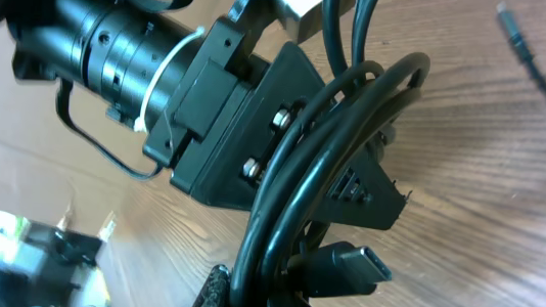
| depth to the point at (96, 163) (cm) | 79.9 |
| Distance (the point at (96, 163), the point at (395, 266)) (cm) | 75.1 |
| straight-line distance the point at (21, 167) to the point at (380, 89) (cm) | 86.1 |
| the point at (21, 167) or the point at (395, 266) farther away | point at (21, 167) |
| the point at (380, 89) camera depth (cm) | 9.2 |
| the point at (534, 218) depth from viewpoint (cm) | 22.9 |
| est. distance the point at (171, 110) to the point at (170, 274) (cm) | 48.3 |
